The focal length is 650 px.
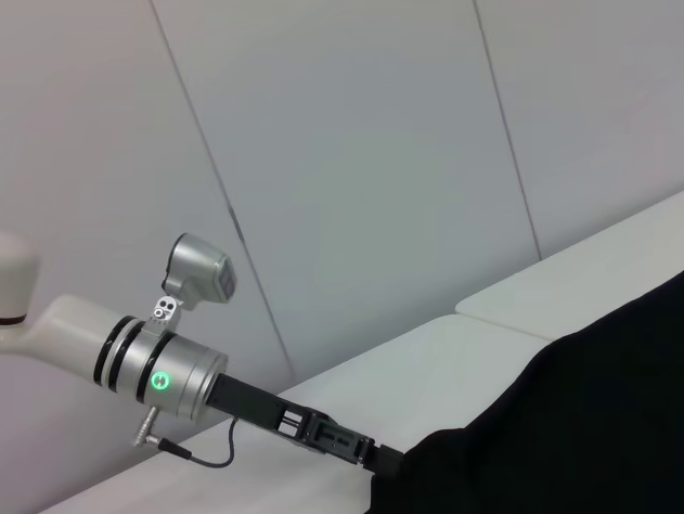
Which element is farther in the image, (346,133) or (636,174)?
(636,174)

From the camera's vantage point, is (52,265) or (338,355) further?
(338,355)

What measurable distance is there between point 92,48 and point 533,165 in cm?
57.9

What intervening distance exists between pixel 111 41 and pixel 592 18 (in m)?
0.63

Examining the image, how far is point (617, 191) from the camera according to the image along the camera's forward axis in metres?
0.97

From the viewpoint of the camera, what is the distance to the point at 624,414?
0.50 metres

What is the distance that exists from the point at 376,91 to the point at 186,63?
0.23 meters

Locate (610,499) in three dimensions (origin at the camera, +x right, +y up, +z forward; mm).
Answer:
(170, -153, 416)

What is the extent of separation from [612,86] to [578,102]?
0.06 meters

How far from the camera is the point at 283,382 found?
0.83m

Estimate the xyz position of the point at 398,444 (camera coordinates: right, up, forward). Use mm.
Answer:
(49, -163, 572)

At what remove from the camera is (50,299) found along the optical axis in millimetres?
718

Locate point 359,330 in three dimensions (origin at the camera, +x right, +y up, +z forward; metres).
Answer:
(0.023, -0.096, 0.859)

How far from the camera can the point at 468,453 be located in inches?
20.19

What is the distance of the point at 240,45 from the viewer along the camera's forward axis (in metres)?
0.75

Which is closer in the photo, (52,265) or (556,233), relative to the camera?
(52,265)

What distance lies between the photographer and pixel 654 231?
870 millimetres

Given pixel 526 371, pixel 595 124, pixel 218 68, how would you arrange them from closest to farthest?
pixel 526 371 → pixel 218 68 → pixel 595 124

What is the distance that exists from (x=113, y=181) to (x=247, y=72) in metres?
0.20

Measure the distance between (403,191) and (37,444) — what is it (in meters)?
0.52

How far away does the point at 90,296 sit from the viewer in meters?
0.73

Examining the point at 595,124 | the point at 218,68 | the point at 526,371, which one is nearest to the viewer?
the point at 526,371

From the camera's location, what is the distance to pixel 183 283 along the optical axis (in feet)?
1.67
